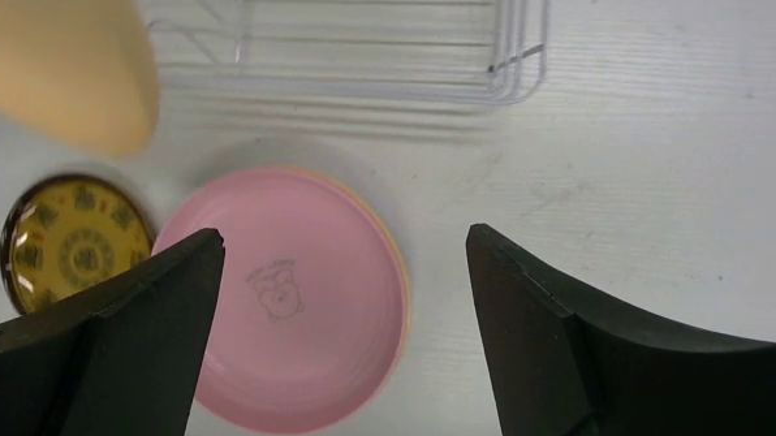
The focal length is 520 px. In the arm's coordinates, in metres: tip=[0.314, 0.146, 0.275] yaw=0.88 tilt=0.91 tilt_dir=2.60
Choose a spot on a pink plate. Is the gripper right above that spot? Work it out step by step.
Pink plate: pixel (311, 316)
Spot straight below the gripper: (415, 202)
Offset right in the image ≈ -0.075 m
Offset up in the image ≈ -0.082 m
Image right, in the arm's axes = (cos(yaw), sin(yaw)) = (cos(0.88), sin(0.88)) = (0.637, 0.771)
Image up, in the arm's axes = (-sin(yaw), cos(yaw)) = (-0.771, 0.637)
Move = offset right × image right + offset up × image up = -0.075 × (0.637, 0.771) + (-0.082) × (-0.771, 0.637) = (0.015, -0.110) m
Goal = tip + move = (0.314, 0.146) + (0.015, -0.110) = (0.329, 0.036) m
Length of the move = √(0.015² + (-0.110)²) = 0.111 m
Lined up (within 0.02 m)? 0.111 ≥ 0.02, so no
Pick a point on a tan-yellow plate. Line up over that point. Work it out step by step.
Tan-yellow plate: pixel (74, 231)
Spot straight below the gripper: (415, 202)
Offset right in the image ≈ -0.293 m
Offset up in the image ≈ -0.024 m
Image right, in the arm's axes = (cos(yaw), sin(yaw)) = (cos(0.88), sin(0.88)) = (0.637, 0.771)
Image up, in the arm's axes = (-sin(yaw), cos(yaw)) = (-0.771, 0.637)
Move = offset right × image right + offset up × image up = -0.293 × (0.637, 0.771) + (-0.024) × (-0.771, 0.637) = (-0.168, -0.241) m
Goal = tip + move = (0.314, 0.146) + (-0.168, -0.241) = (0.146, -0.095) m
Length of the move = √((-0.168)² + (-0.241)²) = 0.294 m
Already lined up (within 0.02 m)? 0.294 ≥ 0.02, so no
